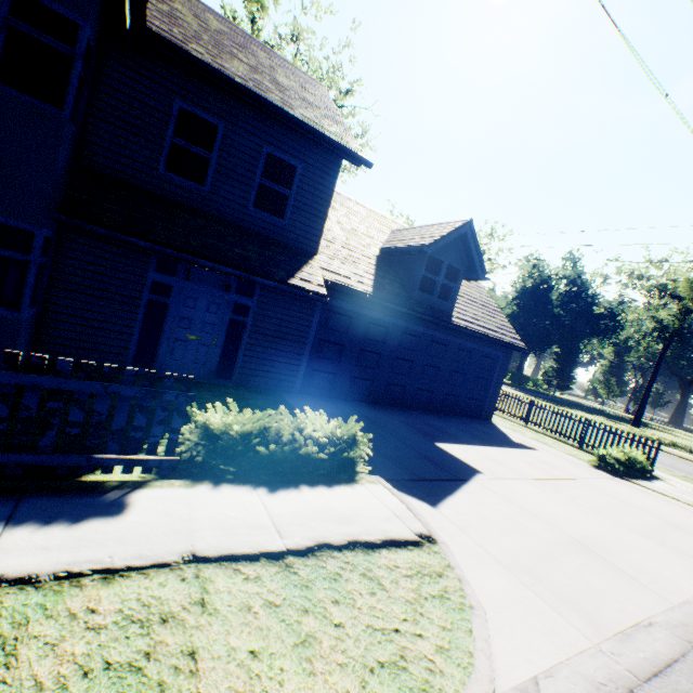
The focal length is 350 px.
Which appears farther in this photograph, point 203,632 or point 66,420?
point 66,420

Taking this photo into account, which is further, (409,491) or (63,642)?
(409,491)

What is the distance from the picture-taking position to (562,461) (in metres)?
11.1

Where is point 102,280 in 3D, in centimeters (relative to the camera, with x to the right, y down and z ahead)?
(-525, -141, 746)

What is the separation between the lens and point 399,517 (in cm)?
461

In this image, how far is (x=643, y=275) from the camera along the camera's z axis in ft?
144

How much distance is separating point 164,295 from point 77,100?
13.0 feet

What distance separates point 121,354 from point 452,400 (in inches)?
442

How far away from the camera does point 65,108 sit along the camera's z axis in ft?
19.2

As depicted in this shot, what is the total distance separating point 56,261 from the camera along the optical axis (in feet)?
23.1

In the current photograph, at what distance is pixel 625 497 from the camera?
28.9ft

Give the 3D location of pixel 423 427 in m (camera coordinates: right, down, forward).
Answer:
(2.36, 2.46, 10.55)

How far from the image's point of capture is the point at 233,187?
8.38 metres

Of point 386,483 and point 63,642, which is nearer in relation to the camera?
point 63,642

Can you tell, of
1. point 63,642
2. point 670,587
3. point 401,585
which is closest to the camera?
point 63,642

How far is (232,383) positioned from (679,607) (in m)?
9.07

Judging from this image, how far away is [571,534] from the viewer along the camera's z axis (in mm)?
5633

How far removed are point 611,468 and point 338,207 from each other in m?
13.3

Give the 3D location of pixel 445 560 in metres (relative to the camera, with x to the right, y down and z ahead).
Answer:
(1.13, 2.43, 3.94)

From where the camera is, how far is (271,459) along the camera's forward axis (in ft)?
16.0

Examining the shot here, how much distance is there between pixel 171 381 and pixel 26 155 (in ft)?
16.8

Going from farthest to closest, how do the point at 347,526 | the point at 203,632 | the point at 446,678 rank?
the point at 347,526 > the point at 446,678 > the point at 203,632

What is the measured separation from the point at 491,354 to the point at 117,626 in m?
14.4
